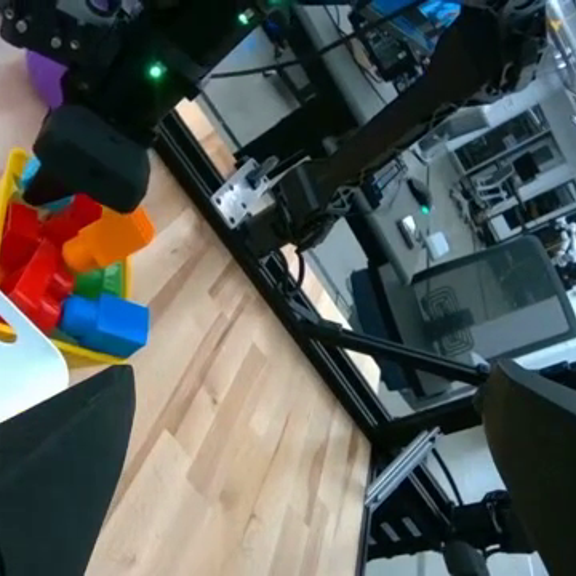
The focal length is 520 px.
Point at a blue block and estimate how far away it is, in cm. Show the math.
Pixel: (104, 322)
Opposite edges: (63, 309), (145, 337)
Size in the image = sqrt((145 - 63)**2 + (337 - 309)**2) = 87 px
Physical size ~ 5.8 cm
Distance from the camera = focal length * physical size / size in the image = 520 * 5.8 / 87 = 34.7 cm
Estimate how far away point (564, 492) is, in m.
0.080
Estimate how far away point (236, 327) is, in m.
0.628
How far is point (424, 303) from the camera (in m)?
2.301
